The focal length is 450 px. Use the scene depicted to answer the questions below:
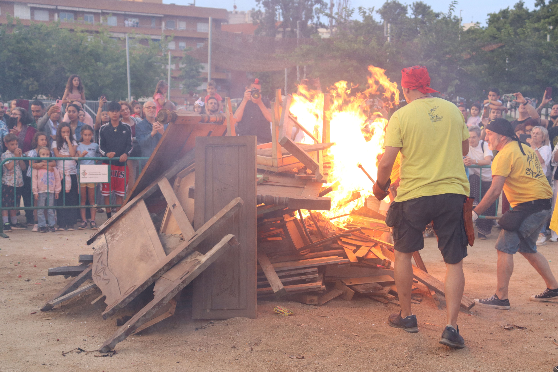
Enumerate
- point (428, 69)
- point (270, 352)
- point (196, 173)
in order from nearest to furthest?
point (270, 352), point (196, 173), point (428, 69)

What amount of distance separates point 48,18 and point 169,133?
218 feet

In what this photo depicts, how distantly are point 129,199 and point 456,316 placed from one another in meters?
3.76

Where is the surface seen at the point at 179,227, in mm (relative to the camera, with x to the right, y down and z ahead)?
(-1037, 432, 4707)

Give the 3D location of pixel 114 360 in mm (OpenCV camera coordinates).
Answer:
(-1240, 1313, 3410)

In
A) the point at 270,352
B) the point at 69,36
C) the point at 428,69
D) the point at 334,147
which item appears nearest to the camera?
the point at 270,352

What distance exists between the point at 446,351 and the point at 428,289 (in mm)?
1393

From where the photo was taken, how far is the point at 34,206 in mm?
8430

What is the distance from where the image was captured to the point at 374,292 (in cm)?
483

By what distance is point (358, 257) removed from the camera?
5004mm

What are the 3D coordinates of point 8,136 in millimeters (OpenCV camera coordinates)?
(-5087, -942, 8523)

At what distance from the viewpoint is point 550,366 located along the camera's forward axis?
339 cm

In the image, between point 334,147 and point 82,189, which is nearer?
point 334,147

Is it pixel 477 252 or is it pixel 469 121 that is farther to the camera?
pixel 469 121

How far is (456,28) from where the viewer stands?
20000mm

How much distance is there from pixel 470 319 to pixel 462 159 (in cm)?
164

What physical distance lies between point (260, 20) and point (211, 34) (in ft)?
158

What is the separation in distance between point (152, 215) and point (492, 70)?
21509 mm

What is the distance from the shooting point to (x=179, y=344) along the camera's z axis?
3742 millimetres

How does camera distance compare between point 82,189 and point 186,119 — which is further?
point 82,189

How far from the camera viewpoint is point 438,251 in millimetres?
7426

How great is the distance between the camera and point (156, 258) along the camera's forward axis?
14.1 ft

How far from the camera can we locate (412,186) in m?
3.82
